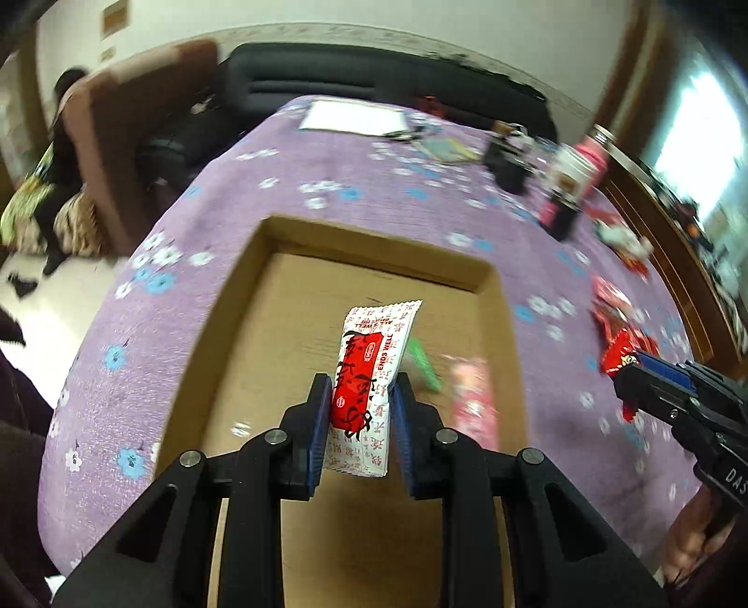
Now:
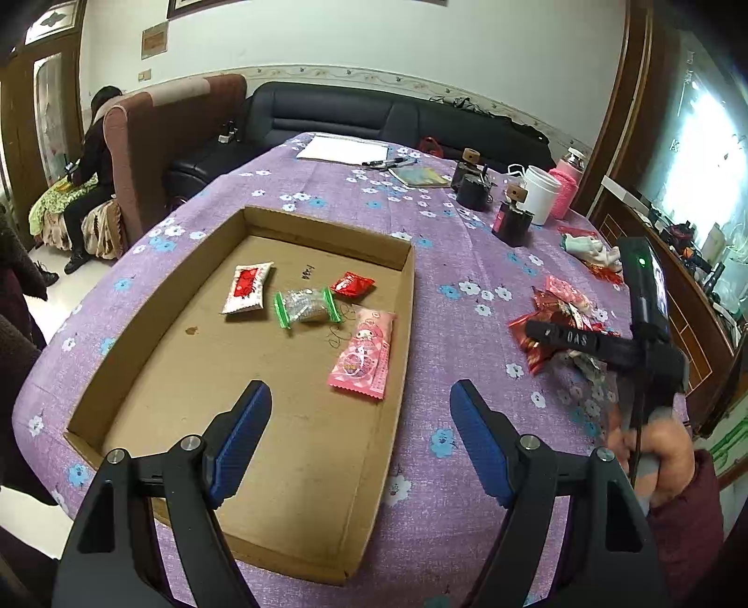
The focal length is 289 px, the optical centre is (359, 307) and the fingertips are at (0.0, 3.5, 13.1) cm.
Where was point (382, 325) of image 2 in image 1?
[486, 386]
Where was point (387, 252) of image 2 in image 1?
[461, 273]
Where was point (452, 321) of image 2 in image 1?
[534, 353]
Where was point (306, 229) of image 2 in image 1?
[355, 245]
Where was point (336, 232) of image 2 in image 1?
[396, 248]
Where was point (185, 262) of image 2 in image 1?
[213, 315]
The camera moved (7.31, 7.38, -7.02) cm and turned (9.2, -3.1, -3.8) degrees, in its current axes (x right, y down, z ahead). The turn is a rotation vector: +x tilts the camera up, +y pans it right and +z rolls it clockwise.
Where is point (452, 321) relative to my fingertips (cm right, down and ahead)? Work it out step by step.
In image 1: (534, 353)
Lens distortion: too large to triangulate
Depth by eye ≈ 27.7 cm
Right of the camera ≈ 9.2 cm
Down from the camera ≈ 1.4 cm
Offset = (right, down, depth) - fingertips = (9.2, 1.4, 27.7) - (0.0, 3.5, 13.1) = (9.2, -2.1, 14.6) cm
Would closing now pinch that exact spot? no
